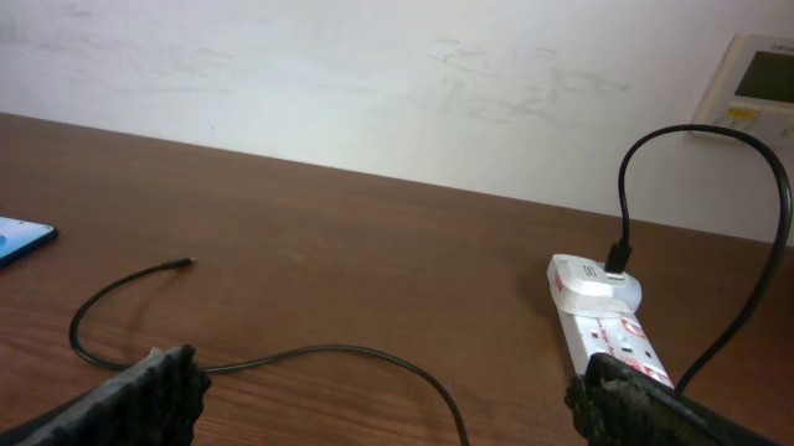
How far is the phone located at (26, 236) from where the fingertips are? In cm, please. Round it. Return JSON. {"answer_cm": 45}
